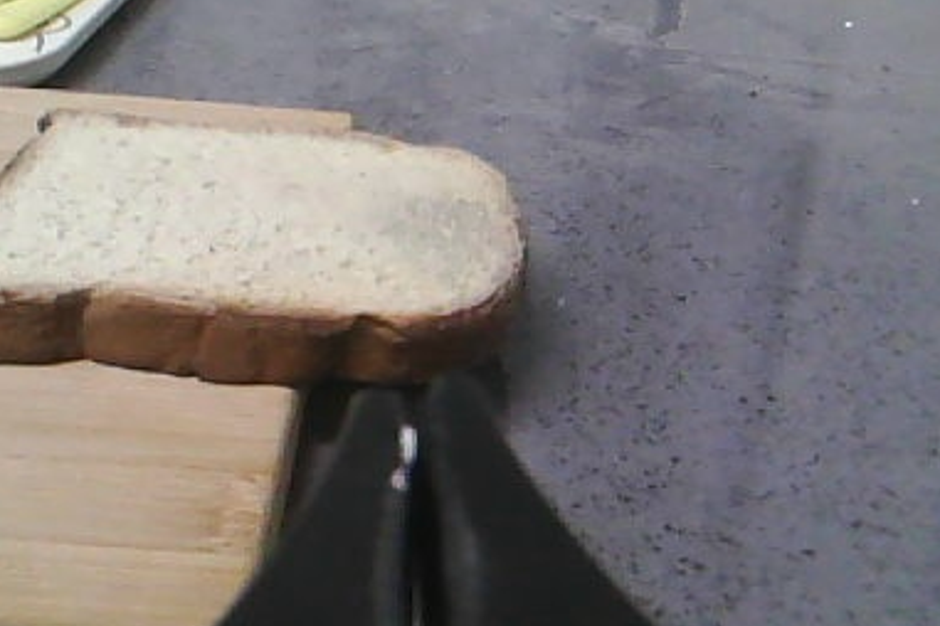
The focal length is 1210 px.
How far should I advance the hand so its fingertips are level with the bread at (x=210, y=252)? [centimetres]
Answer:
16.3 centimetres
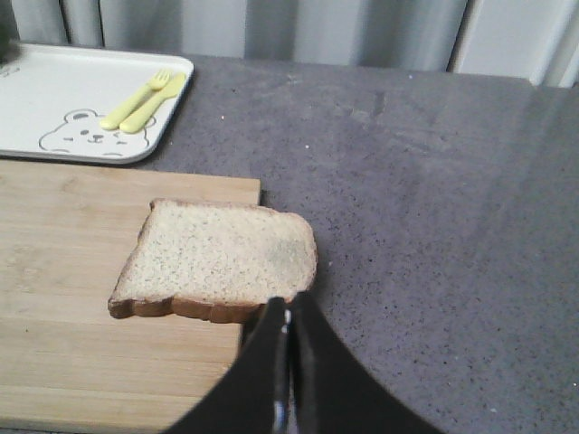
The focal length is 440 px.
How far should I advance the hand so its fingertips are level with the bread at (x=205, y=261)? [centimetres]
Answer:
19.2 centimetres
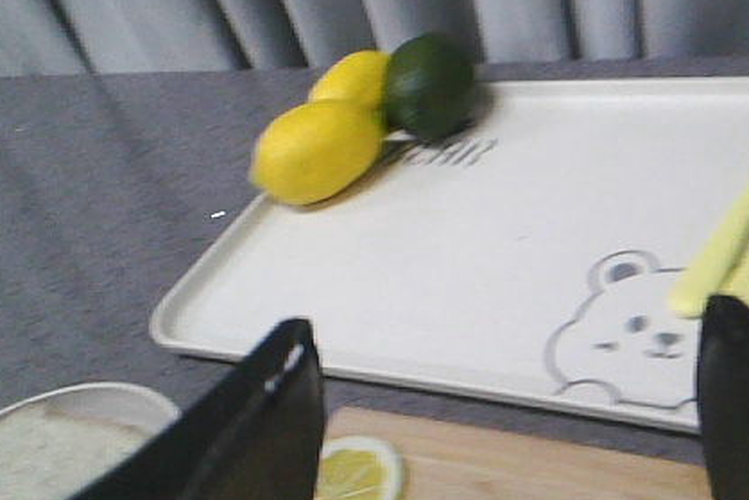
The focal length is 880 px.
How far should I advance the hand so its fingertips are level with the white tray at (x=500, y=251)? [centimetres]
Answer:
35.8 centimetres
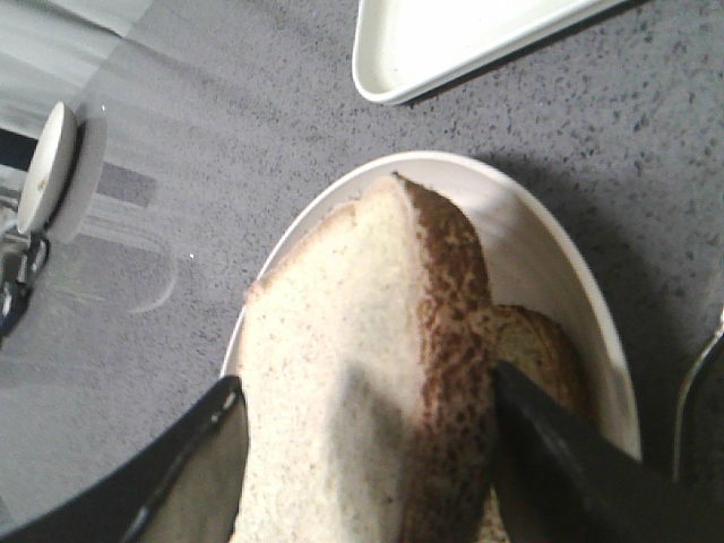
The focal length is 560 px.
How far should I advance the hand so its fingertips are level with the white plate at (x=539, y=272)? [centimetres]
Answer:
5.7 centimetres
